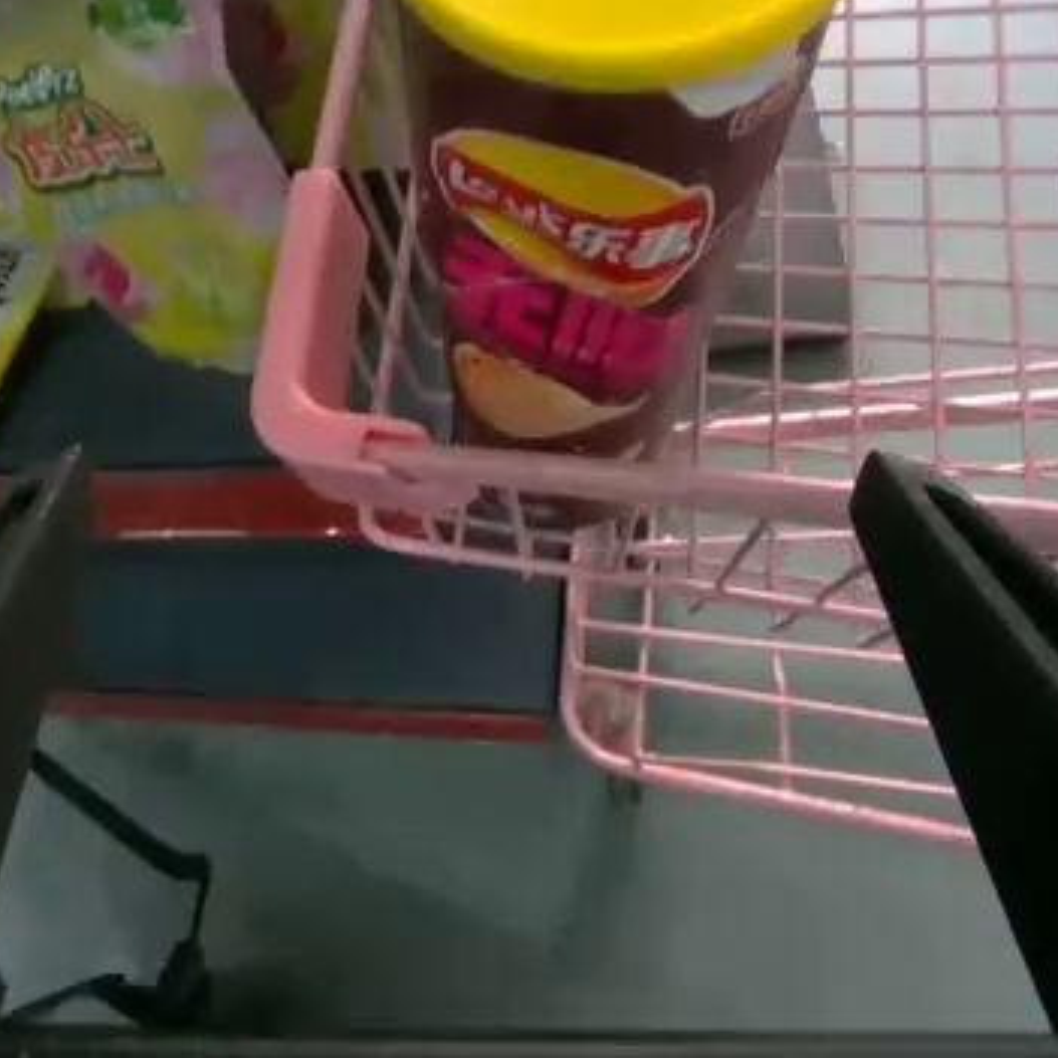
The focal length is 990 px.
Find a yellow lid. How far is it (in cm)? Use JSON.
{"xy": [583, 31], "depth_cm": 12.5}
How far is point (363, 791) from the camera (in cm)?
93.0
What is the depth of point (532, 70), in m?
0.129
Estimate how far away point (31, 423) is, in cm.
52.7
